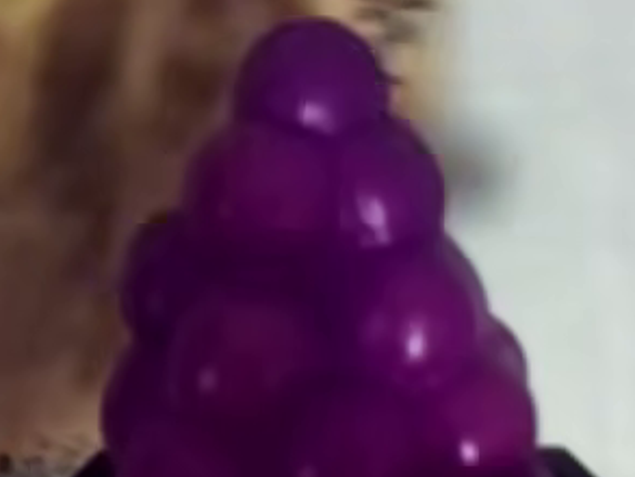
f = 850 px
17 centimetres: is the grapes at (317, 376) farther than that from the camera? Yes or no?
No

the spot at (16, 178) or the spot at (467, 243) nearer to camera
The spot at (16, 178)

In this picture, how far from the camera is the spot at (575, 380) in centimeters?
28.4 centimetres

